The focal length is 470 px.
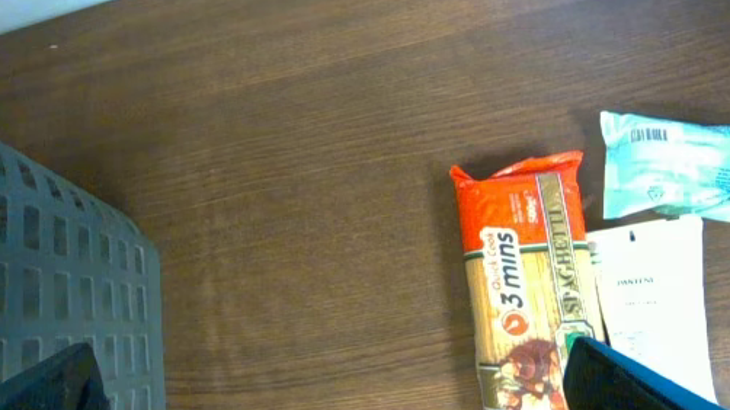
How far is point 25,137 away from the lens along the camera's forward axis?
46.0 cm

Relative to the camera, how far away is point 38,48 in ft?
1.598

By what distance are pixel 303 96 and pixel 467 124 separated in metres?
0.147

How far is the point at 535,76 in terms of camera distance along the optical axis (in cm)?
39.9

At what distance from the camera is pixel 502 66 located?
405 mm

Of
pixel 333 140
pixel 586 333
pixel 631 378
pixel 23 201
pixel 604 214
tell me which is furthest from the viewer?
pixel 333 140

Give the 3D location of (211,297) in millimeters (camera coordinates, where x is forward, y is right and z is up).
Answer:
(392, -130, -78)

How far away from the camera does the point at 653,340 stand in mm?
301

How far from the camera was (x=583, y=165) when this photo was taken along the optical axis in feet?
1.234

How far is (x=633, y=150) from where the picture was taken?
34.5 cm

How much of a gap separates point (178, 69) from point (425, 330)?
13.29 inches

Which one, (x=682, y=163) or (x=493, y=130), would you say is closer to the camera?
(x=682, y=163)

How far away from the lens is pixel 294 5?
452 millimetres

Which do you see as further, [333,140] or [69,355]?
[333,140]

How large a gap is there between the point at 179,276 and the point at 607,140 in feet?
1.178

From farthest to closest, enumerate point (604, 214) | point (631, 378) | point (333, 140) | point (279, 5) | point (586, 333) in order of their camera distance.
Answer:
point (279, 5) → point (333, 140) → point (604, 214) → point (586, 333) → point (631, 378)

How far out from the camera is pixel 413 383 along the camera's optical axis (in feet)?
1.162

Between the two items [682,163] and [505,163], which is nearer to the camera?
[682,163]

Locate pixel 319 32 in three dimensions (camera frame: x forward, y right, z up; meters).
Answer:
(0.440, -0.044, 0.162)

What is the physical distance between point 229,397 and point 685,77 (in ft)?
1.441

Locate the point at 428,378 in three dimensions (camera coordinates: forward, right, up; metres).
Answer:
(0.353, 0.046, -0.128)

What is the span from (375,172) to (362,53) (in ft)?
0.377

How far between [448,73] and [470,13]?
0.061 meters
